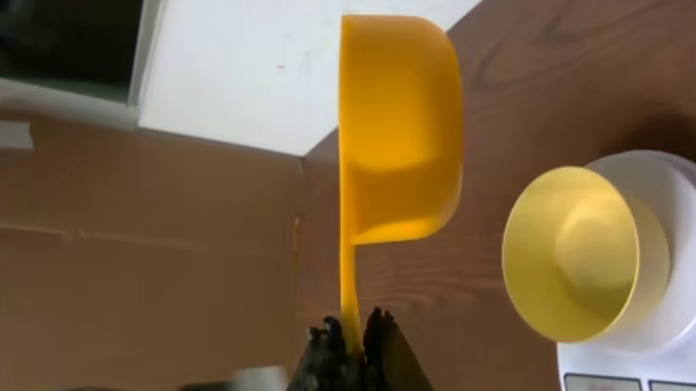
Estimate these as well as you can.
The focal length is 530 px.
Query: If the centre marker had to be moved to sit on the pale yellow bowl @ (x=584, y=238), should the marker go left or right? Return JSON.
Result: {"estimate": "right"}
Query: To lose sight of the white scale @ (x=670, y=383) as quickly as possible by panning, which way should the camera go, left or right? Return JSON.
Result: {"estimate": "left"}
